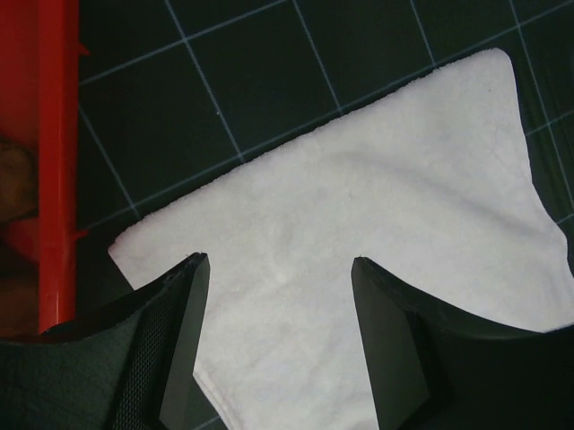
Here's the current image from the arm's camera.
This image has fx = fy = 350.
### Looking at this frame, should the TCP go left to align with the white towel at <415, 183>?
no

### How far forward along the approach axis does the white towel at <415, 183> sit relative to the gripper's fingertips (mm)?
166 mm

